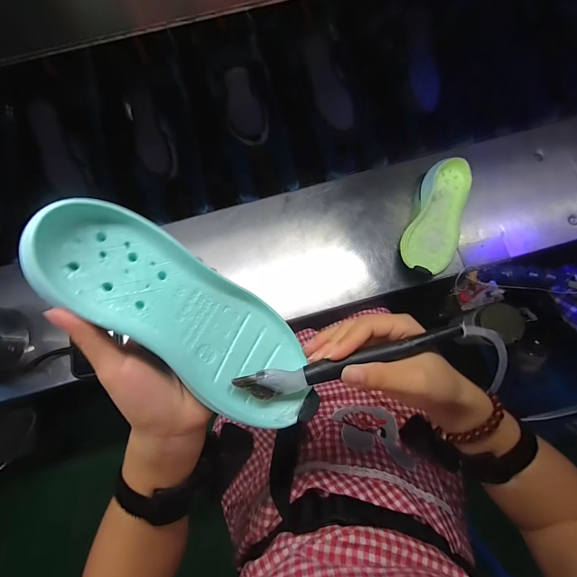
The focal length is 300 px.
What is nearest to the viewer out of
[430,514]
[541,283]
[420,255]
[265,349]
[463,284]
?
[265,349]

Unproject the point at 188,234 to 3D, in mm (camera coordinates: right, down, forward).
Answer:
(-179, -96, 531)

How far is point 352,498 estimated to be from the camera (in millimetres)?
310

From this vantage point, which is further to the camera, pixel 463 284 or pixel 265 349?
pixel 463 284

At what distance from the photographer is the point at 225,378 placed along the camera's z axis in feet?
0.74

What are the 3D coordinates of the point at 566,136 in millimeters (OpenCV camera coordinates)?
(562, -308, 605)

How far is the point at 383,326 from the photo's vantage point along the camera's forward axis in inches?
8.83

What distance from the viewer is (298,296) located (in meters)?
0.53

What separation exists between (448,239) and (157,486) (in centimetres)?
53.2

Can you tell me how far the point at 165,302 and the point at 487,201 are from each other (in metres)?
0.60

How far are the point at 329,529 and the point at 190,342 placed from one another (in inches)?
9.73

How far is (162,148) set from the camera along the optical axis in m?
0.59

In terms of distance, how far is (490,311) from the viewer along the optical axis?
534 mm

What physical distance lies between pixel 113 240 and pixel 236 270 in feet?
1.08

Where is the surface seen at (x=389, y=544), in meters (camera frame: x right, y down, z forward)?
(0.092, 0.236, 0.274)

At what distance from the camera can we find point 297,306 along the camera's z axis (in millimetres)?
531

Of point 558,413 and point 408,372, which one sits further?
point 558,413

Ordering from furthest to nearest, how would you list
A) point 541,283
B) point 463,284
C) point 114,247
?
point 463,284 > point 541,283 > point 114,247

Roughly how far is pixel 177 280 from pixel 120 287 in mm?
36

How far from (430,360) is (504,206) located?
509mm

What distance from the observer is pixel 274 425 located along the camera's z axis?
22.7 centimetres

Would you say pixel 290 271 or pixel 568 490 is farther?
pixel 290 271

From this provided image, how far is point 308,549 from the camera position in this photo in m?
0.27
